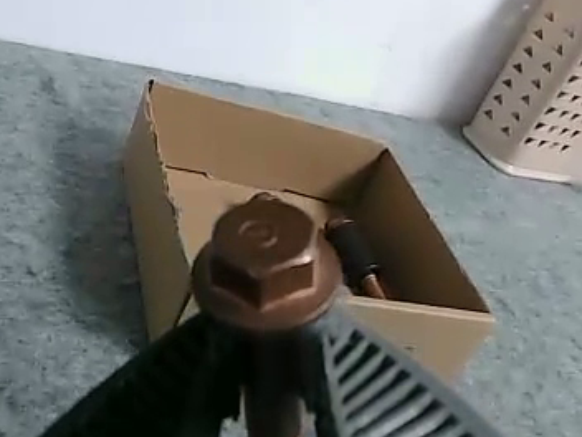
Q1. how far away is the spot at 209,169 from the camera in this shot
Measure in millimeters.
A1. approx. 437 mm

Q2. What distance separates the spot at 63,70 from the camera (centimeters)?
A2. approx. 46.9 cm

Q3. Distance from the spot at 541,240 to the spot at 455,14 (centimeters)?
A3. approx. 20.3 cm

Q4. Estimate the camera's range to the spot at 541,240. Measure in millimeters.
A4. approx. 581 mm

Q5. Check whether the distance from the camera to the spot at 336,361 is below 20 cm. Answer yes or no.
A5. yes

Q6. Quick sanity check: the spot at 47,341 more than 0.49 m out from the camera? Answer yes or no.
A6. no

